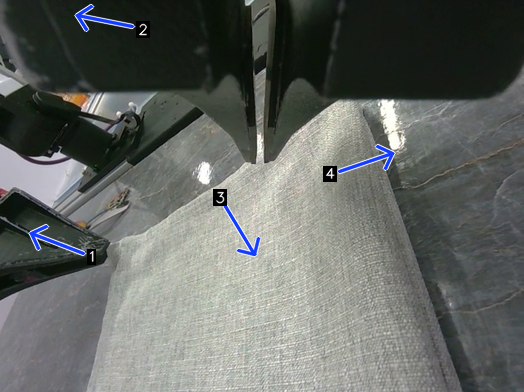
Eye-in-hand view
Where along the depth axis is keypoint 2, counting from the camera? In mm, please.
29 millimeters
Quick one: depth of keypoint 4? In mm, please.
146 millimeters
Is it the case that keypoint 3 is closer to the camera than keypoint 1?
yes
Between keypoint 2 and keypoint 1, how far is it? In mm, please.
270 millimeters
